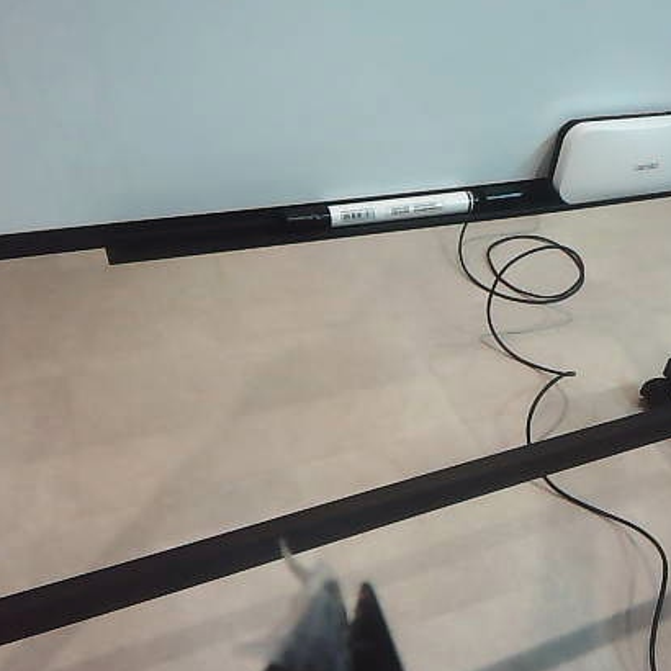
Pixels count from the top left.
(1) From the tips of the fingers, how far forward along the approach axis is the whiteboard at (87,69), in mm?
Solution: 340
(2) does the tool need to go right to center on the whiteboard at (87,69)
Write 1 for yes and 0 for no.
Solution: 0
